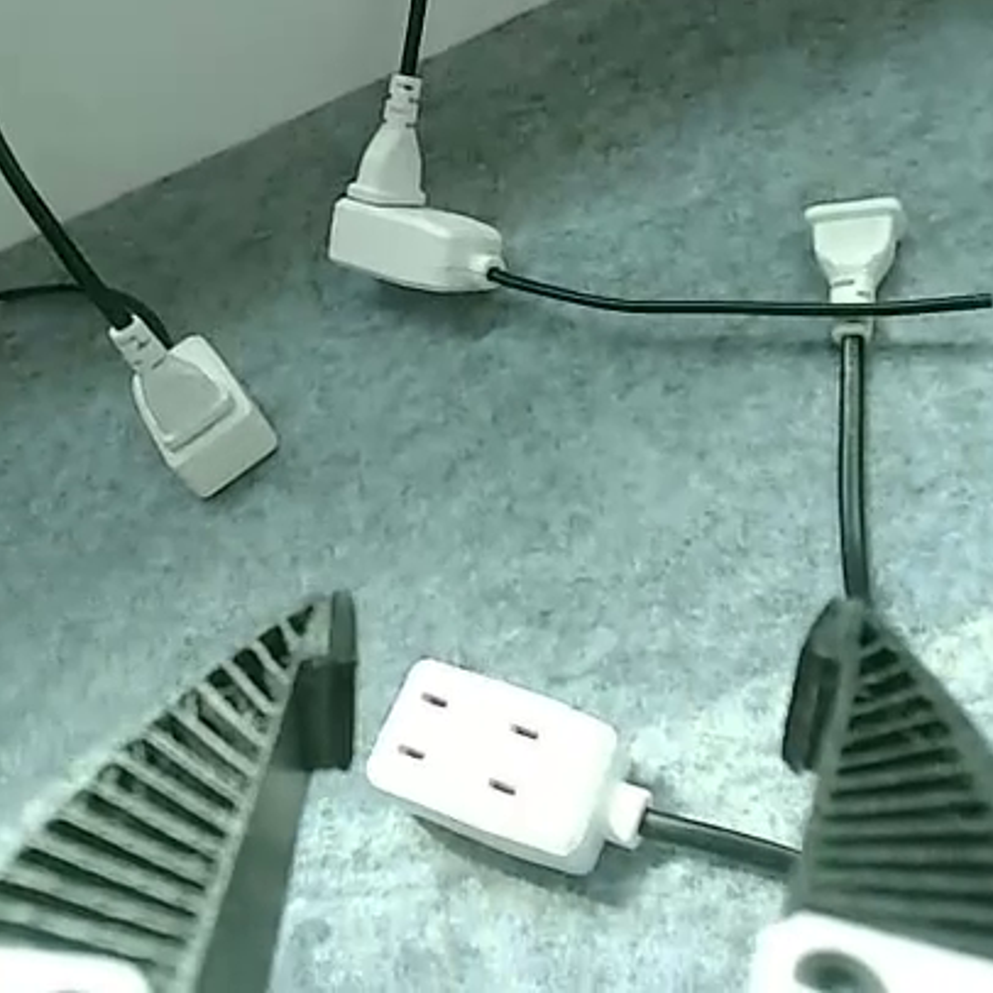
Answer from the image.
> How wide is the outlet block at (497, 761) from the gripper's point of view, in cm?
Approximately 3.1 cm.
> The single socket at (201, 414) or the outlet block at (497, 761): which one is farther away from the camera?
The single socket.
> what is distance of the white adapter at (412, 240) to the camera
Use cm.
Approximately 31.6 cm.
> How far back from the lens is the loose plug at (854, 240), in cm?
Approximately 27.5 cm.
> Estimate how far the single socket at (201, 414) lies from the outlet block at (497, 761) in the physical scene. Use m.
Approximately 0.140 m.
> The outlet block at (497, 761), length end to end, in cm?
Approximately 5.0 cm.
